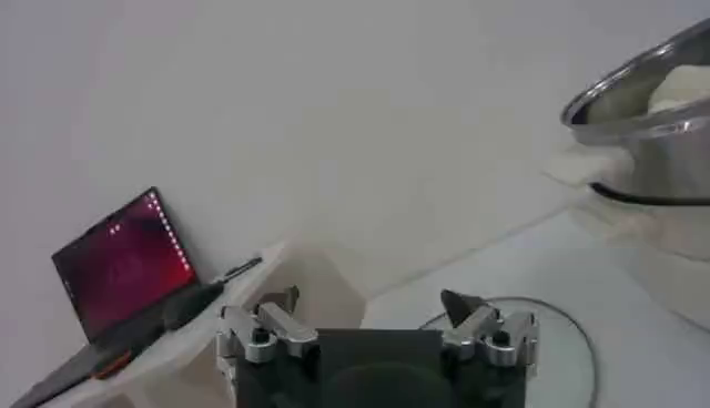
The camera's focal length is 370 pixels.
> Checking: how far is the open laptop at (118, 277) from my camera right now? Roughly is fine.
roughly 0.87m
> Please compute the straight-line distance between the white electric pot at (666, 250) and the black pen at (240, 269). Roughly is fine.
roughly 0.64m
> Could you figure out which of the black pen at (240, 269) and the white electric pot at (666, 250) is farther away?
the black pen
